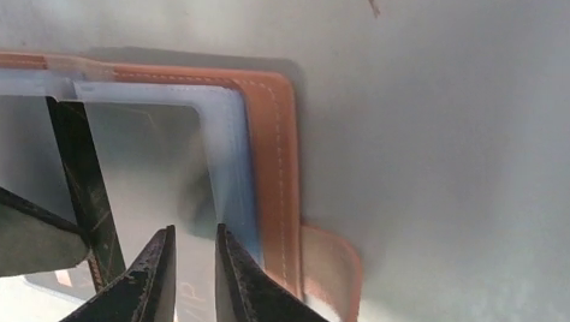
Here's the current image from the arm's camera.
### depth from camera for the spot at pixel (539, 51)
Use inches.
3.8 in from the camera.

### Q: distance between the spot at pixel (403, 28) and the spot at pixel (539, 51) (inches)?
They're about 0.9 in apart.

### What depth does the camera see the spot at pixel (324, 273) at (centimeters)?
About 13.9 cm.

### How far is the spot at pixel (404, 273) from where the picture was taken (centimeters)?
12.8 cm.

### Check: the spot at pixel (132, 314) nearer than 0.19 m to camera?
yes

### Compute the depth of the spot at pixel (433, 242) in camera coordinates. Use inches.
Around 4.8 in.

